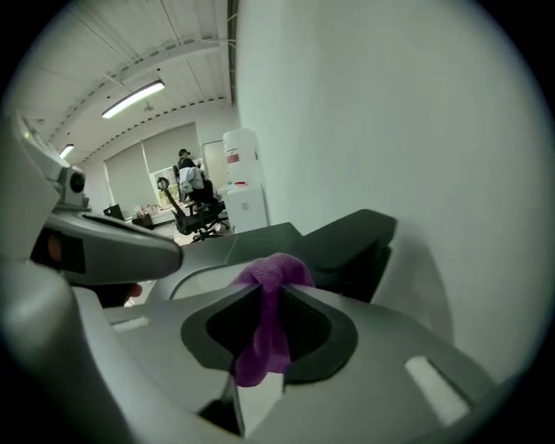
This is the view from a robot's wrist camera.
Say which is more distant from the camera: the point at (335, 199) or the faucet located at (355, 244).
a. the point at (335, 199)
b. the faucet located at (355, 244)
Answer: a. the point at (335, 199)
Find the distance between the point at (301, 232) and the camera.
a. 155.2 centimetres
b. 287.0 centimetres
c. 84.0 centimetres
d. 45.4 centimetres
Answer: d. 45.4 centimetres
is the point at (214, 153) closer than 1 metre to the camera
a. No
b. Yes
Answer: a. No
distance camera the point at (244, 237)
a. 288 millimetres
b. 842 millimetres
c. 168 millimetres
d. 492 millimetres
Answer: d. 492 millimetres
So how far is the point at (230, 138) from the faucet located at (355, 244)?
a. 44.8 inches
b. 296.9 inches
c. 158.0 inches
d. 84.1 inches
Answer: a. 44.8 inches
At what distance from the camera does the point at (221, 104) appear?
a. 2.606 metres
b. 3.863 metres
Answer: a. 2.606 metres
